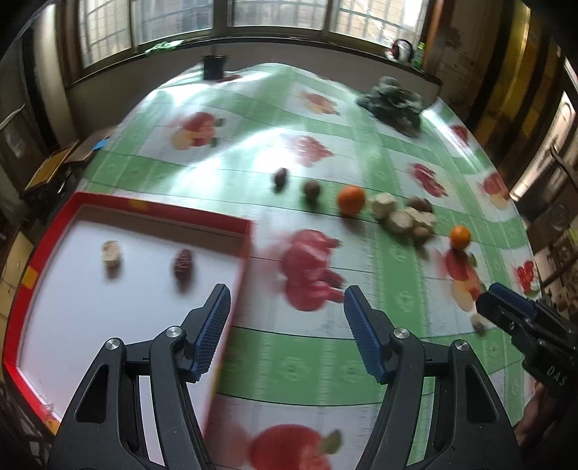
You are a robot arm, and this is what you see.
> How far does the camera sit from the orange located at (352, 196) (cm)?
Roughly 23.4 cm from the viewpoint.
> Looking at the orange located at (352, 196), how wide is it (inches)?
Roughly 1.3 in.
